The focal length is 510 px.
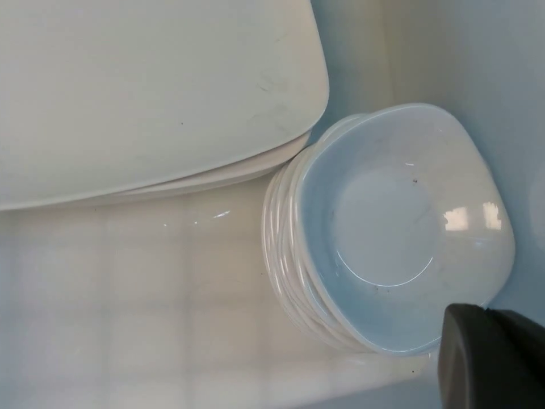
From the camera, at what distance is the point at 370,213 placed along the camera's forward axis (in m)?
0.30

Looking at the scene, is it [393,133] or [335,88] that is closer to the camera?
[393,133]

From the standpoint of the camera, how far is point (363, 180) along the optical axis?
295 millimetres

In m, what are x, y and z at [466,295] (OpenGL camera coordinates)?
(0.111, -0.052, -0.288)

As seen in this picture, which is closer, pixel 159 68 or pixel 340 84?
pixel 159 68

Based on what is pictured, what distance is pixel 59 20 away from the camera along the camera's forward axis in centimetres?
27.7

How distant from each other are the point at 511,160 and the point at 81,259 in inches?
9.93

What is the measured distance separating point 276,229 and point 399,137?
0.288 feet

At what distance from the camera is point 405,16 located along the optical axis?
35.9cm

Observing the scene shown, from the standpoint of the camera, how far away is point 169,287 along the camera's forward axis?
0.31 m

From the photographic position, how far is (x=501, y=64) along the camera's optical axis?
11.33 inches

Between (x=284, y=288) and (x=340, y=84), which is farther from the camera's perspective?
(x=340, y=84)

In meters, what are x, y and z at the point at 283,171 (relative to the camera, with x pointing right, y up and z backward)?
(0.007, 0.020, -0.302)

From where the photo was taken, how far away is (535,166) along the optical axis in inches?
10.86

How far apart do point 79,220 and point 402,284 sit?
0.19m

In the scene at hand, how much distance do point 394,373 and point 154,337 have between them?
0.17m

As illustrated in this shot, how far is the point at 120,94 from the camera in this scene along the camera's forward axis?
280 millimetres

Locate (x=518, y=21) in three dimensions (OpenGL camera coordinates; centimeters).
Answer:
(13.3, 9.9, -27.5)

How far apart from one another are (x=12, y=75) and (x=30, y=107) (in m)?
0.02

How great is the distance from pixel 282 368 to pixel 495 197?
0.17 m

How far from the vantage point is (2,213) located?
0.29m
